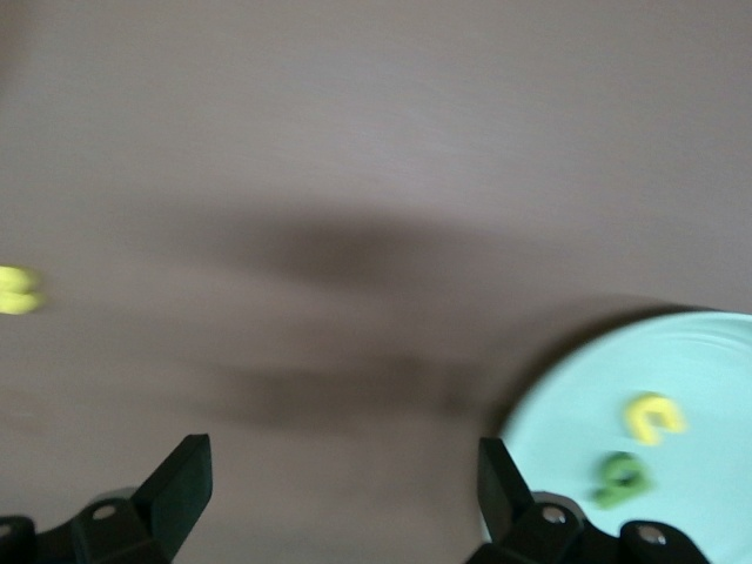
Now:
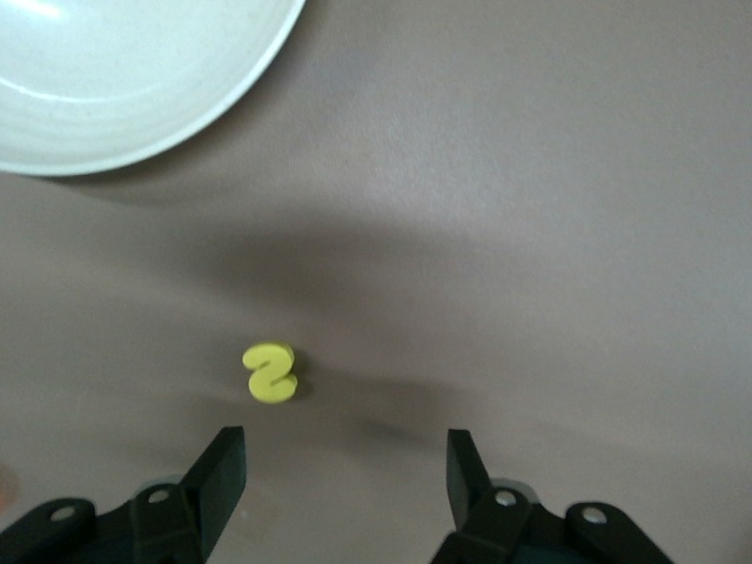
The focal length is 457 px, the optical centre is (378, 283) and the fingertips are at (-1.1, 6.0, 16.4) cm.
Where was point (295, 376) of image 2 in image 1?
[39, 294]
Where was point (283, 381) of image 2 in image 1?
[24, 296]
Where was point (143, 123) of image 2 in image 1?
out of view
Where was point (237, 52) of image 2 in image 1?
out of view
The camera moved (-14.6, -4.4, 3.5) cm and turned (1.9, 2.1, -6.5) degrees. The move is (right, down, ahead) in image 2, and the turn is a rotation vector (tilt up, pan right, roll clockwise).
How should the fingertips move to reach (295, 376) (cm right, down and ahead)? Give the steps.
In image 1: (39, 294)
Lens distortion: small
With the camera's turn undone = (39, 294) rotated by (-1.9, -2.1, 6.5) degrees = (12, 269)
Disparity in x = 12 − 295 = -283 px
Pixels from centre = 12 − 378 = -366 px
Depth = (focal length × move right − pixels from centre × move ahead) / disparity = (457 × (-14.6) − (-366) × 3.5) / (-283) = (-6672.2 − (-1281)) / (-283) = -5391.2 / (-283) = 19.1 cm
Right of the camera = (x − centre x) × depth / focal length = (295 − 378) × 19.1 / 457 = -3.5 cm
Down from the camera = (y − centre y) × depth / focal length = (376 − 283) × 19.1 / 457 = 3.9 cm
Offset = (right, down, depth) − fingertips = (-3.5, 3.9, 19.1) − (-1.1, 6.0, 16.4) = (-2.4, -2.1, 2.7) cm
Would the fingertips close on that exact spot? no
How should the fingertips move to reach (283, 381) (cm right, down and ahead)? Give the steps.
In image 1: (24, 296)
Lens distortion: small
With the camera's turn undone = (24, 296) rotated by (-1.9, -2.1, 6.5) degrees = (-4, 269)
Disparity in x = -4 − 283 = -287 px
Pixels from centre = -4 − 378 = -382 px
Depth = (focal length × move right − pixels from centre × move ahead) / disparity = (457 × (-14.6) − (-382) × 3.5) / (-287) = (-6672.2 − (-1337)) / (-287) = -5335.2 / (-287) = 18.6 cm
Right of the camera = (x − centre x) × depth / focal length = (283 − 378) × 18.6 / 457 = -3.9 cm
Down from the camera = (y − centre y) × depth / focal length = (381 − 283) × 18.6 / 457 = 4.0 cm
Offset = (right, down, depth) − fingertips = (-3.9, 4.0, 18.6) − (-1.1, 6.0, 16.4) = (-2.8, -2.0, 2.2) cm
Would the fingertips close on that exact spot? no
